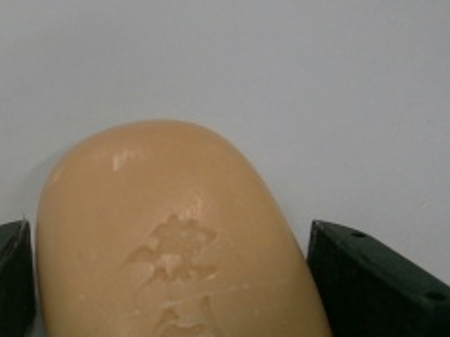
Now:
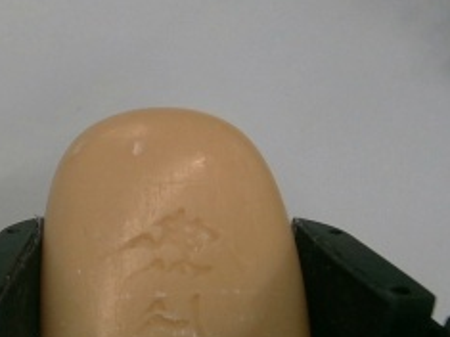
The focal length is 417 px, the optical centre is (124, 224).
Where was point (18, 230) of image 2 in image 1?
on the gripper
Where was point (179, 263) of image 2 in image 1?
moved
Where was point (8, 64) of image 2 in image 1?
out of view
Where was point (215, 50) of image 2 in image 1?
[160, 23]
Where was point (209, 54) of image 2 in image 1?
[150, 29]
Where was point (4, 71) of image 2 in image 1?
out of view
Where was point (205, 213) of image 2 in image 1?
moved
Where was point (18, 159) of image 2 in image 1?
out of view
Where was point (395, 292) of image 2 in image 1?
on the gripper
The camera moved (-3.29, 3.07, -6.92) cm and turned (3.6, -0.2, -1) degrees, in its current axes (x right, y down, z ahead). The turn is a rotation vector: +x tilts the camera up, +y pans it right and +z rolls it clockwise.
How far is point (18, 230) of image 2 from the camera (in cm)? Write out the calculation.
Match in image 1: it moves with the camera, so can't triangulate
Depth by eye ≈ 9.3 cm
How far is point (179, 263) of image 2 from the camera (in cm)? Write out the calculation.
Match in image 1: it moved, so can't triangulate
Depth by eye ≈ 7.8 cm
